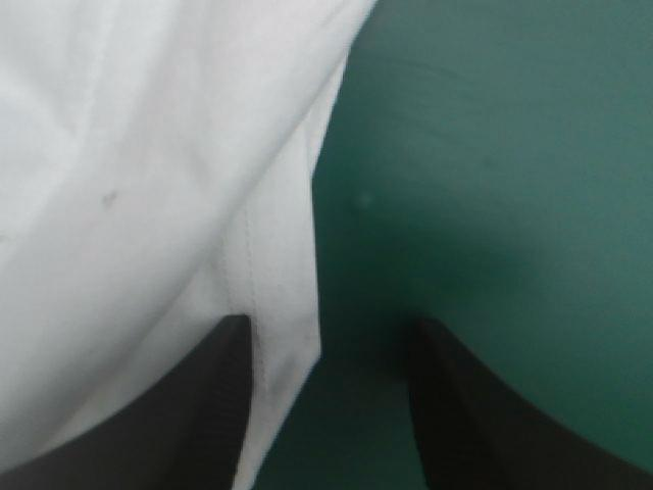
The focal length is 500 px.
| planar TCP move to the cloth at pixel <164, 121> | 3.5 cm left; 5.5 cm up |
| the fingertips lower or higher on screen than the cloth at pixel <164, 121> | lower |
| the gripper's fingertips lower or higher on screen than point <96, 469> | higher |
